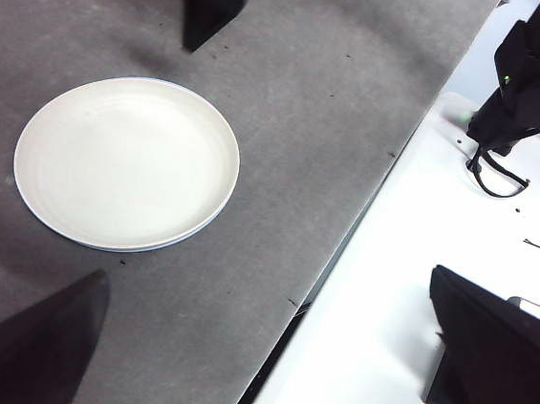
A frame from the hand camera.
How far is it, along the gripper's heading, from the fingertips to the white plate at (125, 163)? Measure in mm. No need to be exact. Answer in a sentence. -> The white plate lies ahead of the gripper tips, along the gripper axis, by 310 mm.
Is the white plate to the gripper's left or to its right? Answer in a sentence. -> To grasp the white plate, the jaws have to slide left.
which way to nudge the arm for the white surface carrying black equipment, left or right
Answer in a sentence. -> In this image, the white surface carrying black equipment sits on the gripper's right.
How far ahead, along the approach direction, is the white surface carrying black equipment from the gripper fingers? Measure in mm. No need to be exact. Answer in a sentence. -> Along where the gripper points, the separation between its tips and the white surface carrying black equipment is 347 mm.
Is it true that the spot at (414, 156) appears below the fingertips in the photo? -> No.
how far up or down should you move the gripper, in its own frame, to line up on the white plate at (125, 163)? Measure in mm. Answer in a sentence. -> In the gripper frame, the vertical correction needed to align with the white plate at (125, 163) is 72 mm down.
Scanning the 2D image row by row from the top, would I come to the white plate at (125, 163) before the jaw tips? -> Yes.
